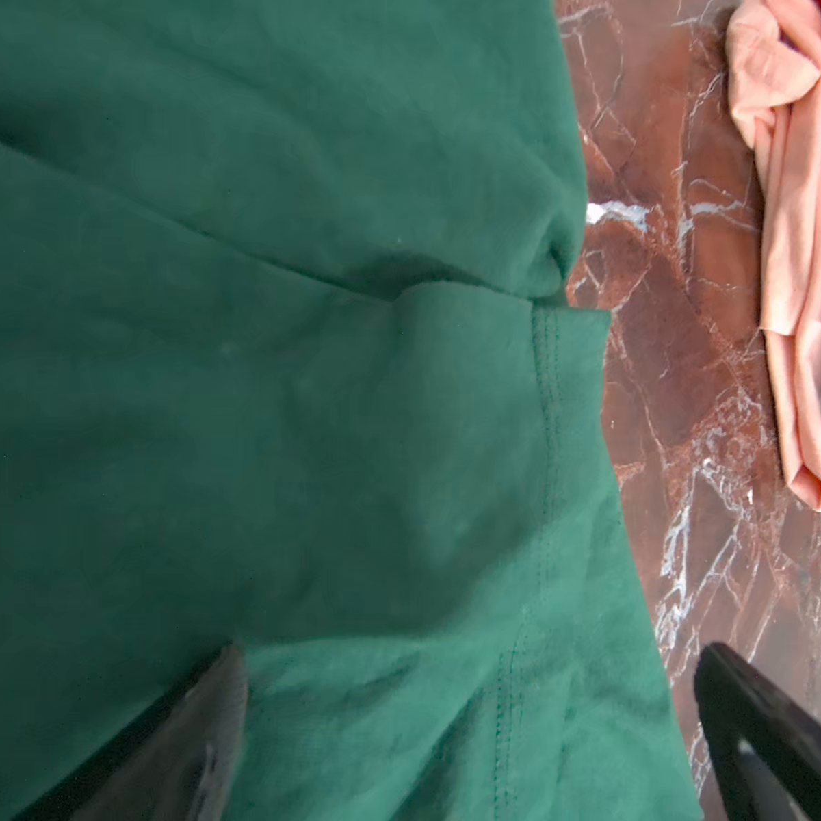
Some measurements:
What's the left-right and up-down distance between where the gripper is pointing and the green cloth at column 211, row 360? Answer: Left by 0.054 m, up by 0.052 m.
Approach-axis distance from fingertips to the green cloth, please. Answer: 0.031 m.
